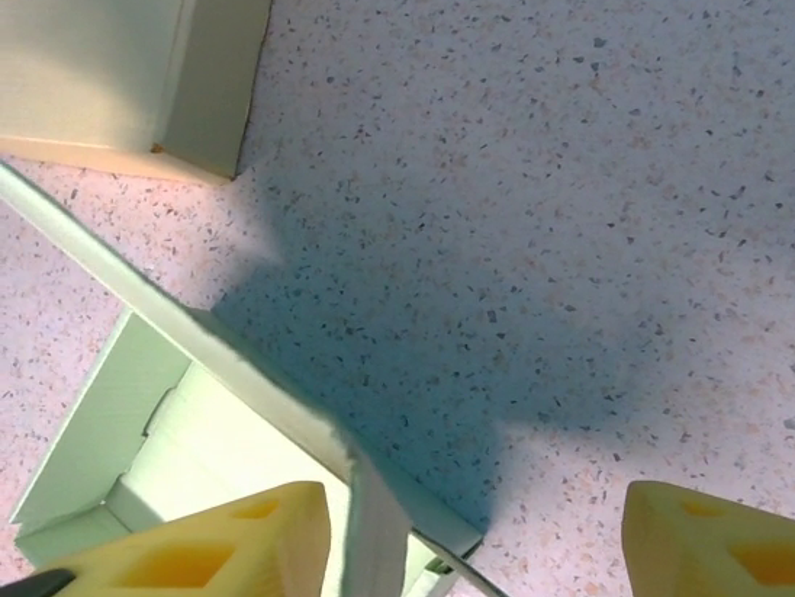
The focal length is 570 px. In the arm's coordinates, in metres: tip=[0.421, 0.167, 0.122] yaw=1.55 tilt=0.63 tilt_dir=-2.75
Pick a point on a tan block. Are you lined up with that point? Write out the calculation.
Tan block: at (124, 45)
Where the gripper would land if lowered vertically: (562, 430)
Error right in the picture: about -0.159 m
Error up in the picture: about 0.147 m
Picture right, in the arm's axes = (cos(yaw), sin(yaw)) = (cos(1.55), sin(1.55)) = (0.021, 1.000)
Picture up, in the arm's axes = (-sin(yaw), cos(yaw)) = (-1.000, 0.021)
Move = error right * picture right + error up * picture up = -0.159 * (0.021, 1.000) + 0.147 * (-1.000, 0.021) = (-0.150, -0.156) m
New position = tip + move = (0.421, 0.167) + (-0.150, -0.156) = (0.271, 0.011) m
Distance to move = sqrt((-0.150)^2 + (-0.156)^2) = 0.216 m
Lined up (within 0.02 m)? 0.216 >= 0.02, so no
